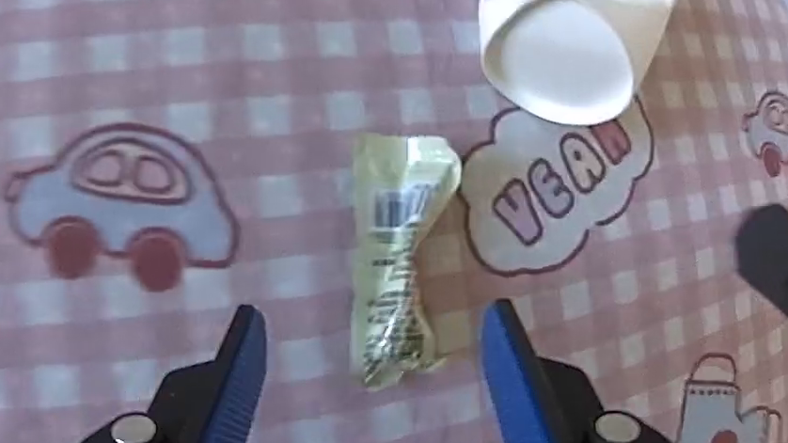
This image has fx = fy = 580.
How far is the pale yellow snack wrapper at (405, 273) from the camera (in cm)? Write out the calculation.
True size ≈ 7.2 cm
Endpoints: (405, 375), (406, 138)
Apparent size = √((406 - 405)² + (375 - 138)²) = 237 px
Distance from the camera = focal length · true size / apparent size = 580 · 7.2 / 237 = 17.6 cm
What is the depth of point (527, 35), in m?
0.172
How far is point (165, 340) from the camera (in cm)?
15.1
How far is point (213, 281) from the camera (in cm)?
15.9
